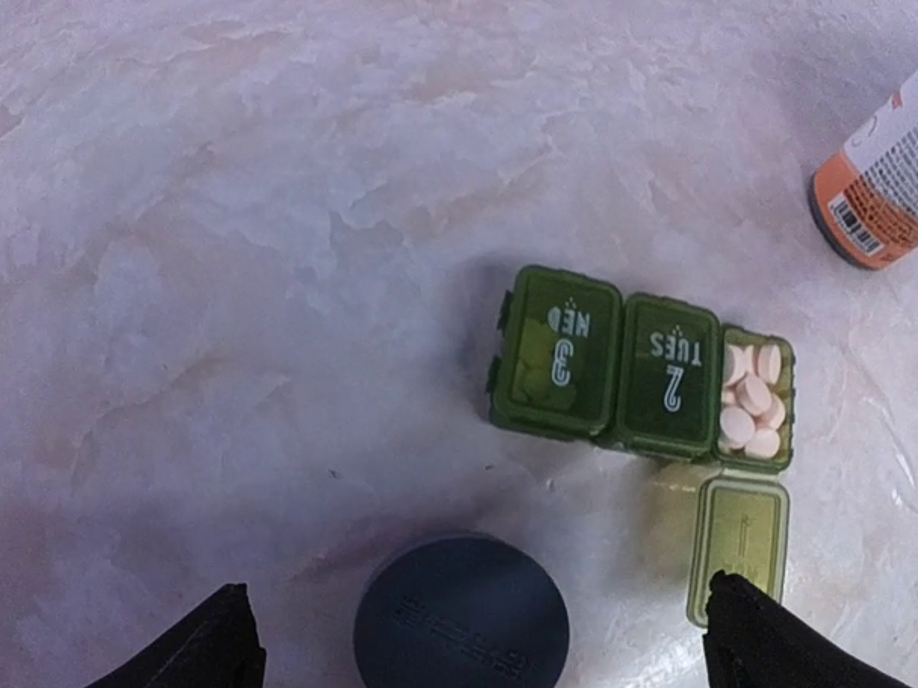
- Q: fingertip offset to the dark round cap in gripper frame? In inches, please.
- left 0.2 inches, down 0.7 inches, forward 0.4 inches
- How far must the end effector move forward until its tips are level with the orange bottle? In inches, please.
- 3.6 inches
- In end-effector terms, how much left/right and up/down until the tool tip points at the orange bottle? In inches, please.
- right 5.8 inches, up 3.3 inches
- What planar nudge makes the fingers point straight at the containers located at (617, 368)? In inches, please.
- right 1.3 inches, up 1.0 inches
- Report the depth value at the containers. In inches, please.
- 5.1 inches
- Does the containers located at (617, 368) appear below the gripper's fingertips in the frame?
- no
